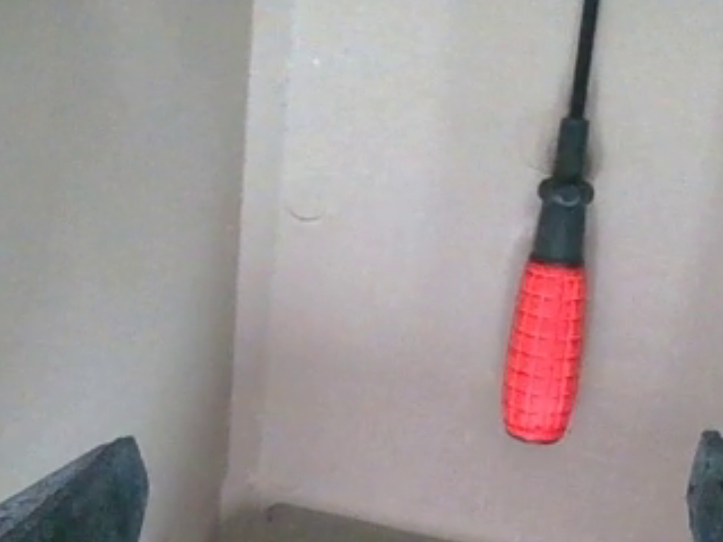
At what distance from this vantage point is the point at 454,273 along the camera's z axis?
31.3cm

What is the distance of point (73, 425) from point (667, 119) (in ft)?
0.606

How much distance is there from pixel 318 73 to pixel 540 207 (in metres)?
0.080

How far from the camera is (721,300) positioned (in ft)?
0.956

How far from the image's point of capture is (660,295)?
296 mm

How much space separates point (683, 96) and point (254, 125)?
13.0cm

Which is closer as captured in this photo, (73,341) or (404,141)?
(73,341)

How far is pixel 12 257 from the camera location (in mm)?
211

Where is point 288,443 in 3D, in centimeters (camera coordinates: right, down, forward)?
(-2.5, 6.1, 34.5)

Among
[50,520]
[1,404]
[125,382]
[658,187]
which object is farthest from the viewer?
[658,187]

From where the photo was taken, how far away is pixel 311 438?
342mm

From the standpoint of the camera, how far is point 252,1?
30.1 centimetres

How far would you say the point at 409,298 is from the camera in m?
0.320

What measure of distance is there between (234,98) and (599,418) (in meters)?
0.152

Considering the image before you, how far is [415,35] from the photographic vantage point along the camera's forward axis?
29.8 cm

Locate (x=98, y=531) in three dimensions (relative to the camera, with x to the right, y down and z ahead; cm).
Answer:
(-3.4, 3.4, 12.8)

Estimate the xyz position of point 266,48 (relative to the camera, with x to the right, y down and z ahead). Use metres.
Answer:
(-0.028, -0.067, 0.306)

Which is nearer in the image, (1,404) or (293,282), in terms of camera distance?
(1,404)

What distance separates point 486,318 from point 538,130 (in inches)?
2.44

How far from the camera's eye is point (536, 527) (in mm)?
328

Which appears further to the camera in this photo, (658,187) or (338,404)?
(338,404)

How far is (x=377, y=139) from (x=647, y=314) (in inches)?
3.93

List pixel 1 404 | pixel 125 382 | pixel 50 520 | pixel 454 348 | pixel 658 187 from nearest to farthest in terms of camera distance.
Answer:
pixel 50 520
pixel 1 404
pixel 125 382
pixel 658 187
pixel 454 348
